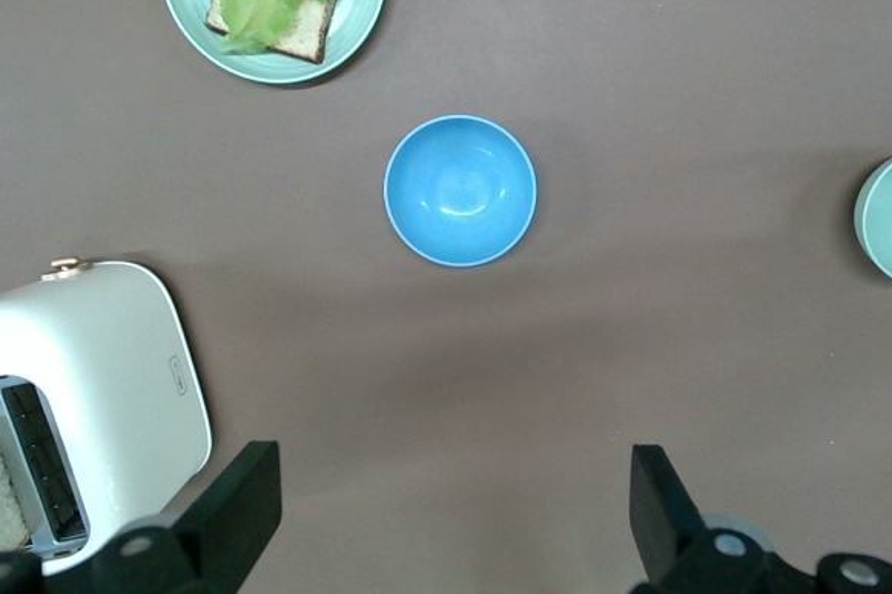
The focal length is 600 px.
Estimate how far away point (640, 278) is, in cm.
59.7
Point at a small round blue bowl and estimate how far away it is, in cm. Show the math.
Pixel: (458, 172)
Endpoints: (384, 191), (536, 191)
Size in the image = 536 - 384 = 152 px
True size ≈ 13.6 cm
Depth = focal length · true size / size in the image = 600 · 13.6 / 152 = 53.7 cm
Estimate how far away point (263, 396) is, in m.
0.608
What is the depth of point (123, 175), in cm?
57.0
